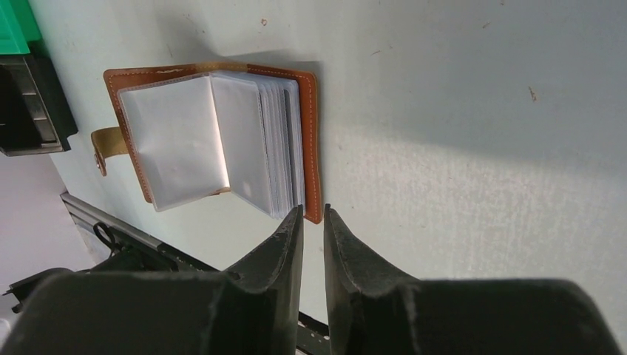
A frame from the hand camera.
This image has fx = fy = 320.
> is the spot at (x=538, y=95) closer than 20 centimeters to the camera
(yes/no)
Yes
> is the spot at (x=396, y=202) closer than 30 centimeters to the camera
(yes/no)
Yes
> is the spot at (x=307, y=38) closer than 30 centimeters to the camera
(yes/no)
Yes
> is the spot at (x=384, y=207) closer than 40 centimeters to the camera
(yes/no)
Yes
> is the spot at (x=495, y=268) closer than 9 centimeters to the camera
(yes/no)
No
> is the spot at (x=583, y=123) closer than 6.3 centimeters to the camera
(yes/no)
No
